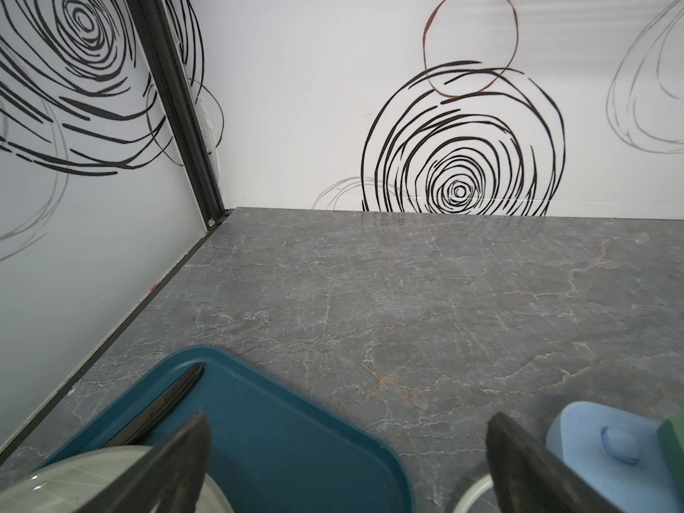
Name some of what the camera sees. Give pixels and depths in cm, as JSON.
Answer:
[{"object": "blue tray", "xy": [252, 426], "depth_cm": 20.9}, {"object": "blue socket cube", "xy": [599, 444], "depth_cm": 16.5}]

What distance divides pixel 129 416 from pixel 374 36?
0.479m

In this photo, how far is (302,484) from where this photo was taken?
18.0 centimetres

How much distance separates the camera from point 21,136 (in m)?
0.269

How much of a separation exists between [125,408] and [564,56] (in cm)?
59.7

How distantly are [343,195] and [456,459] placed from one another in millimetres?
398

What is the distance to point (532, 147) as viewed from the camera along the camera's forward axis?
43.1 centimetres

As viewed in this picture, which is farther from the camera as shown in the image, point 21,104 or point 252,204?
point 252,204

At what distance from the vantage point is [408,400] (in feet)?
0.727

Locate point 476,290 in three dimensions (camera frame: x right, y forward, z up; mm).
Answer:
(149, 314, -35)

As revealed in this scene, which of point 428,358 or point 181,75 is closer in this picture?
point 428,358

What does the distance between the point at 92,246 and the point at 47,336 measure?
0.311 feet

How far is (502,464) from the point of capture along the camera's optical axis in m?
0.085

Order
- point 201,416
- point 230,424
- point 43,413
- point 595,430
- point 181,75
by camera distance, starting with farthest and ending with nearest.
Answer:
1. point 181,75
2. point 43,413
3. point 230,424
4. point 595,430
5. point 201,416

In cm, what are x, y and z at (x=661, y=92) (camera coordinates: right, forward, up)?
(42.7, 37.2, 20.6)

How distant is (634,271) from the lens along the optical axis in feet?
1.063

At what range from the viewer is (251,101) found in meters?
0.460

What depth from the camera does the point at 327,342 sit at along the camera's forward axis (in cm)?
26.9
